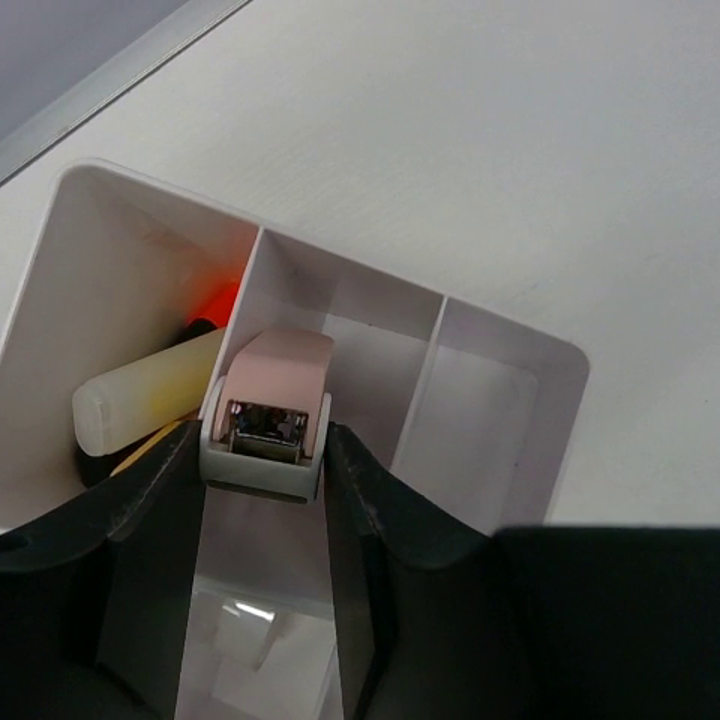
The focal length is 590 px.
lateral offset of the white tray located at [503, 393] from the gripper fingers, in cm? -> I'd say 9.4 centimetres right.
The white tray located at [503, 393] is how far from the camera, in cm? -> I'd say 24.2 centimetres.
Is the TCP nearer the yellow highlighter located at [152, 393] or the pink eraser located at [267, 393]? -> Closest is the pink eraser.
